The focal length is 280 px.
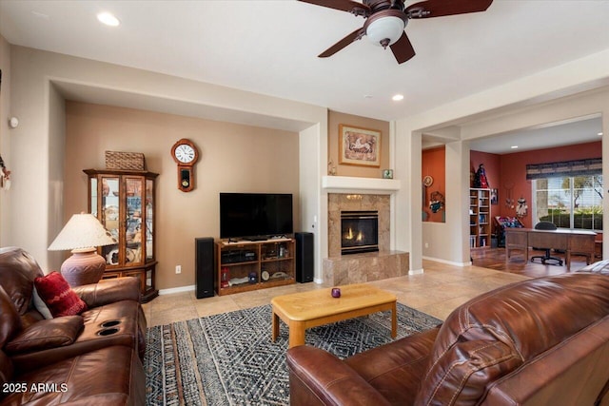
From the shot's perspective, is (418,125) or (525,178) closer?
(418,125)

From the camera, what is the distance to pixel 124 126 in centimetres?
372

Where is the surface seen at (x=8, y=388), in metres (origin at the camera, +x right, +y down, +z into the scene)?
(-1.27, 0.80, 1.20)

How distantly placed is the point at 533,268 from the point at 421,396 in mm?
6296

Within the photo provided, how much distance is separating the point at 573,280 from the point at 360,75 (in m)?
3.07

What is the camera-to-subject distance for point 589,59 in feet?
9.78

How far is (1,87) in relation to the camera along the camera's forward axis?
2525 mm

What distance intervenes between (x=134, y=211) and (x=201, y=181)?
3.23 feet

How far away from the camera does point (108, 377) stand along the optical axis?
1.27 meters

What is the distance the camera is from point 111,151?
3.57 meters

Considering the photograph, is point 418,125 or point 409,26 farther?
point 418,125

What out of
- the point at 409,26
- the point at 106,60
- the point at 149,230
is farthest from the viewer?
the point at 149,230

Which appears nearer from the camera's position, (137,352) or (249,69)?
(137,352)

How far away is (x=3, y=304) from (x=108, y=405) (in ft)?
3.14

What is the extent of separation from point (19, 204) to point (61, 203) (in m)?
0.61

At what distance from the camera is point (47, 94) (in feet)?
9.32

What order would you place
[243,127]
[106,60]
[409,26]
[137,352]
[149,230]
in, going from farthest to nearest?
1. [243,127]
2. [149,230]
3. [106,60]
4. [409,26]
5. [137,352]

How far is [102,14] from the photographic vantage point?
232 cm

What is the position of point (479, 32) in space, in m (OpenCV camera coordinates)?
(1.61, -1.57, 2.57)

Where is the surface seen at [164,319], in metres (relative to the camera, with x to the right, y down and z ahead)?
(-1.54, 1.29, 3.08)

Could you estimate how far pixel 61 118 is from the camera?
3291 millimetres

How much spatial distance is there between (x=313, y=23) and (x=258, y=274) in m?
3.35

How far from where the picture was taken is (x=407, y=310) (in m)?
3.34
